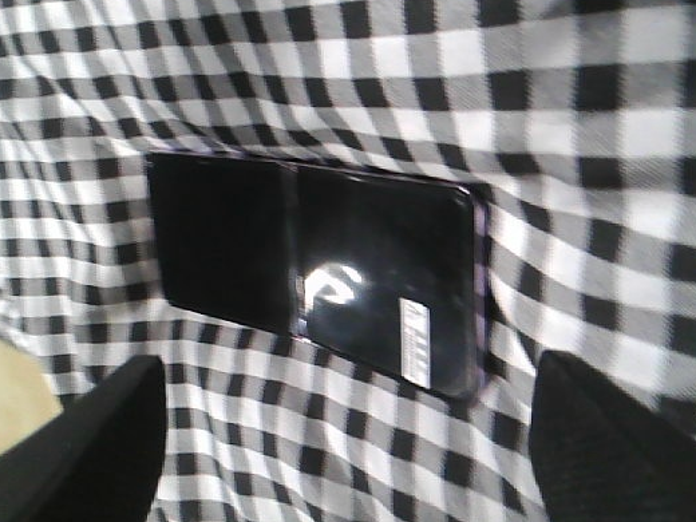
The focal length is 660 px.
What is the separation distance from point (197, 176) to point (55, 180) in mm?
78

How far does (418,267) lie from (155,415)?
0.118 m

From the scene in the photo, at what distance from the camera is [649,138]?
14.6 centimetres

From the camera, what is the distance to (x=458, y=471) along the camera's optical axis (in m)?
0.226

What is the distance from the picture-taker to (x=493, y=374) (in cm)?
21.4

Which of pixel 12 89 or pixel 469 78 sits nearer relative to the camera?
pixel 469 78

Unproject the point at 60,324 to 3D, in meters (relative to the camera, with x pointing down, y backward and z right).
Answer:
(0.031, -0.329, -0.141)

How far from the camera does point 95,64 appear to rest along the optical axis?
0.266 metres

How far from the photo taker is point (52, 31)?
268mm

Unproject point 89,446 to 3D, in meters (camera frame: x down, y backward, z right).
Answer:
(0.024, -0.087, -0.034)

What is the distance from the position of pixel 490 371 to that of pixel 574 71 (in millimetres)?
102

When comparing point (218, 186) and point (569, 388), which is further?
point (218, 186)

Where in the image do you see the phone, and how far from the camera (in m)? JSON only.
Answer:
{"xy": [317, 273], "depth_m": 0.244}

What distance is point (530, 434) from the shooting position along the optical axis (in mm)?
124

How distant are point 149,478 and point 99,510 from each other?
2.0 cm

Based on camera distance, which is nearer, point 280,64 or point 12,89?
point 280,64

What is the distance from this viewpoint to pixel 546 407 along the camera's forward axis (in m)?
0.115

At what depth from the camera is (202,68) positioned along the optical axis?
23.3 centimetres
